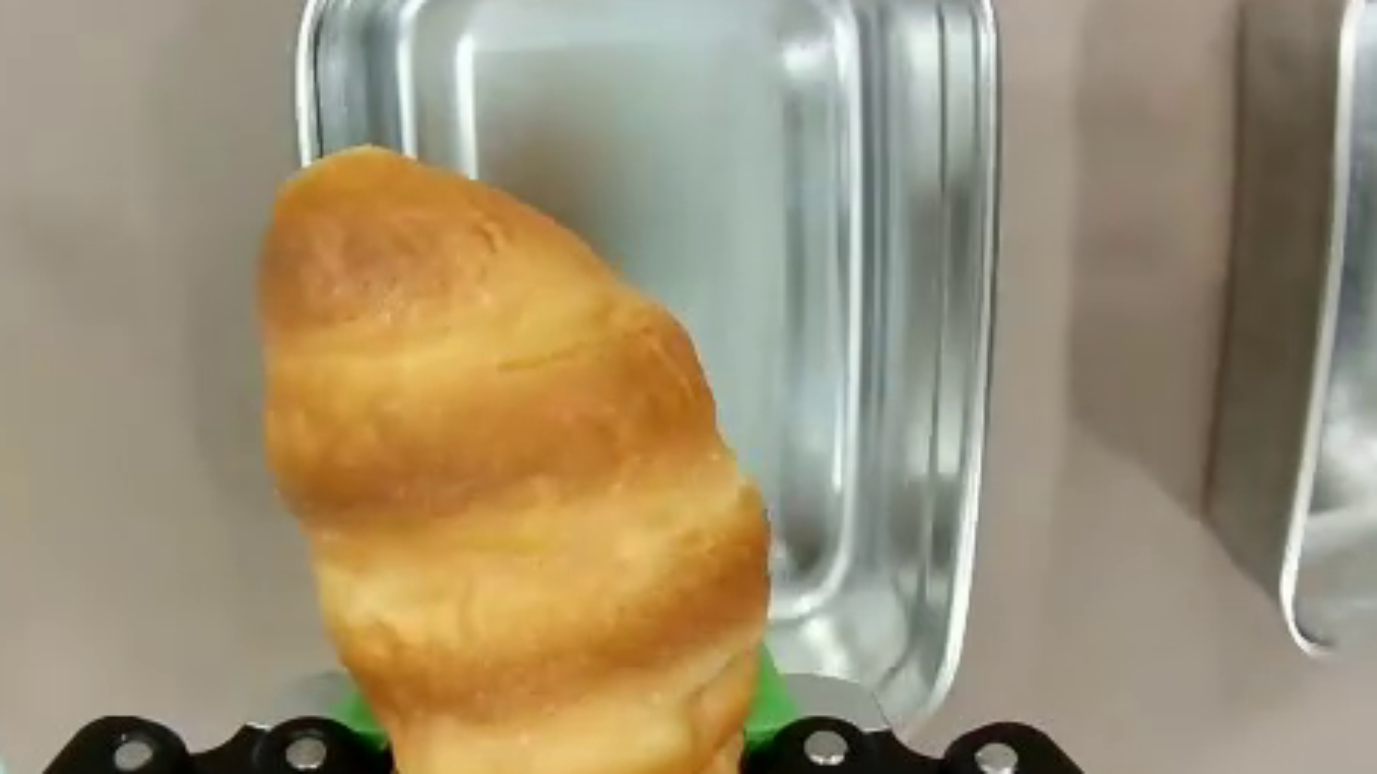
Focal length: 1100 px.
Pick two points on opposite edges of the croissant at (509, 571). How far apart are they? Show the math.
Real size: about 4.3 cm
Opposite edges: (325, 627), (760, 496)
Apparent size = sqrt((760 - 325)^2 + (627 - 496)^2) = 454 px
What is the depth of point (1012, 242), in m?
0.26
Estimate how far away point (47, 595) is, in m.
0.27
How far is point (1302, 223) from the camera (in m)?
0.22
